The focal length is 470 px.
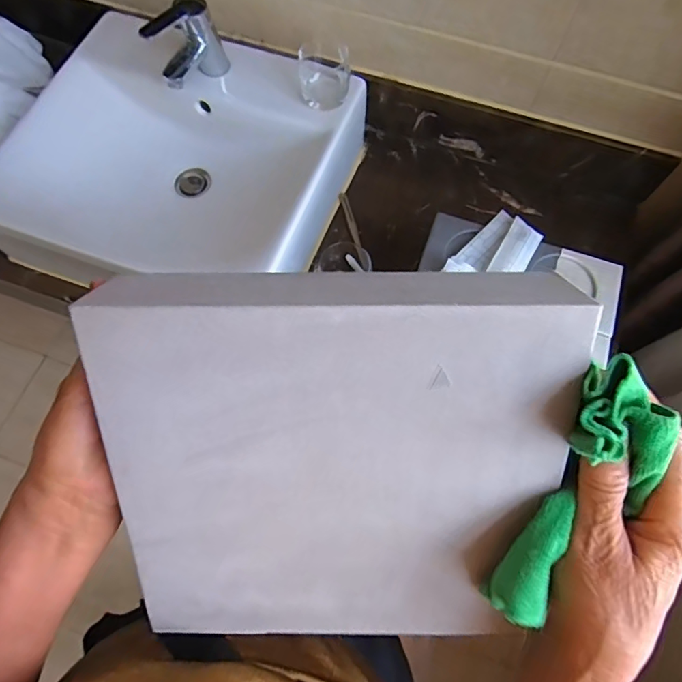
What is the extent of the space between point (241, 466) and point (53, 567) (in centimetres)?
14.0

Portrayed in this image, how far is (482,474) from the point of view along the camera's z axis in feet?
0.81

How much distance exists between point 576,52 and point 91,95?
70.4 cm

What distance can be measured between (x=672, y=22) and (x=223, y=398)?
0.71m

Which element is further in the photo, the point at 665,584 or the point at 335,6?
the point at 335,6

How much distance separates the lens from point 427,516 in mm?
261

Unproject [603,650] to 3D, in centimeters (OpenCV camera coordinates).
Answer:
(12.6, 14.9, 22.6)

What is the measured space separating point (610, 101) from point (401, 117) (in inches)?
13.40

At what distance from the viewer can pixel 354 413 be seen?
23.7 cm

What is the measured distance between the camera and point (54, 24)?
105.6cm

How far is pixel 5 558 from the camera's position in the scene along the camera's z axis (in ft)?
0.89

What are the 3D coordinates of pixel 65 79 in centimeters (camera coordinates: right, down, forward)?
(-42.1, -39.9, 72.9)

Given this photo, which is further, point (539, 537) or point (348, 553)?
point (348, 553)

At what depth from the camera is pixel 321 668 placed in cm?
35.0

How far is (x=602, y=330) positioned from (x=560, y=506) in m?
0.41

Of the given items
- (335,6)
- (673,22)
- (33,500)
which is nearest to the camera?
(33,500)

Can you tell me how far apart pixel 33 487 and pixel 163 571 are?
89 mm

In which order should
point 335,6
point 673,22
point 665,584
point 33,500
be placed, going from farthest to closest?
point 335,6 > point 673,22 > point 33,500 > point 665,584

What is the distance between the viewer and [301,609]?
291mm

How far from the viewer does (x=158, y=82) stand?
0.77 m

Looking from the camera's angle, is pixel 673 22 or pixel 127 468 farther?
pixel 673 22

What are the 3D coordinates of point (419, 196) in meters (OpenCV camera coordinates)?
(0.135, -0.248, 0.815)

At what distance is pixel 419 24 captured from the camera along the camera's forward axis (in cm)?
68.5
